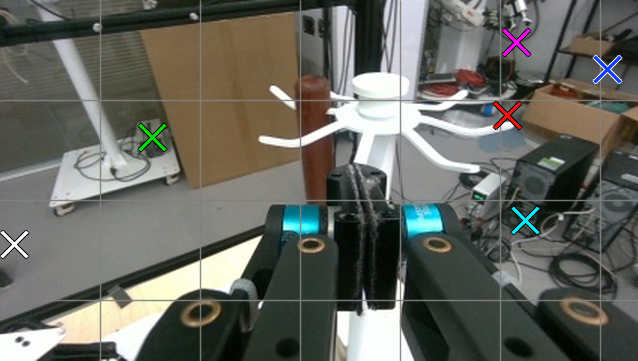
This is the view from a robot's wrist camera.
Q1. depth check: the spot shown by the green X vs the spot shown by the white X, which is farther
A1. That's the spot shown by the green X.

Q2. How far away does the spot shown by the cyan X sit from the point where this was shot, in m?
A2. Close to 1.47 metres.

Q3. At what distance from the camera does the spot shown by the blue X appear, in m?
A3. About 2.32 metres.

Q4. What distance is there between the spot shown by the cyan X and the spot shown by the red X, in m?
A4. approx 1.40 metres

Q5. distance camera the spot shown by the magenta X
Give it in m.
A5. 2.83 metres from the camera.

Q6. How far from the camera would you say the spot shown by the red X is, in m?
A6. Its depth is about 2.56 metres.

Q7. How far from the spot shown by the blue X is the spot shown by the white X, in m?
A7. Around 3.78 metres, point to point.

